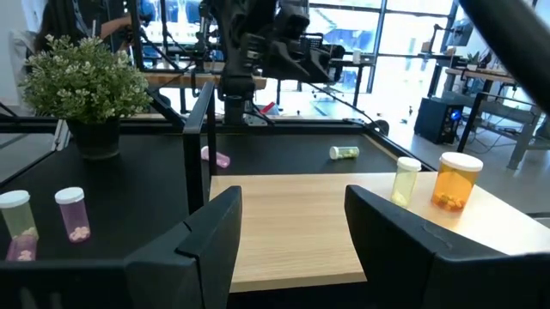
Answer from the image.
Find the depth of pixel x=93, y=87.
Options: 33 cm | 46 cm
-> 46 cm
Please tell me the depth of pixel x=102, y=168 as seen from the camera.
Options: 121 cm | 78 cm | 51 cm | 33 cm
-> 51 cm
Need the closer of pixel x=72, y=150 and pixel x=394, y=94 to the camera.
Options: pixel x=72, y=150 | pixel x=394, y=94
-> pixel x=72, y=150
